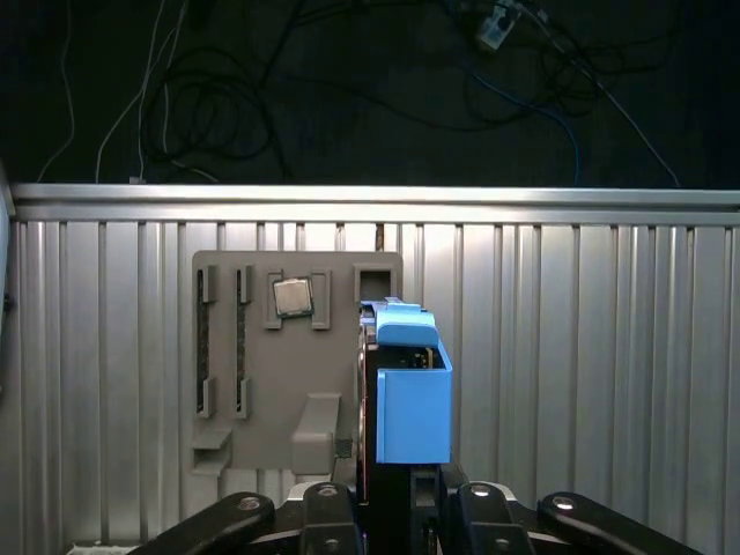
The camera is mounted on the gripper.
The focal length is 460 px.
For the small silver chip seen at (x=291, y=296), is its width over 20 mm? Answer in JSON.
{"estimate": true}
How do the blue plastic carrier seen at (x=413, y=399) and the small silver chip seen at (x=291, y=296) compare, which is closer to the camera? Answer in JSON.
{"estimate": "blue plastic carrier"}
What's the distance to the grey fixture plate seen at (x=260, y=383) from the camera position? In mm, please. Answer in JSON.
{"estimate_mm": 454}
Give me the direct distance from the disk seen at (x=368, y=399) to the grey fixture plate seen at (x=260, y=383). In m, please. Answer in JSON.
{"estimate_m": 0.359}
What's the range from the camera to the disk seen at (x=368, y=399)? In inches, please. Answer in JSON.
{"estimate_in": 4.7}
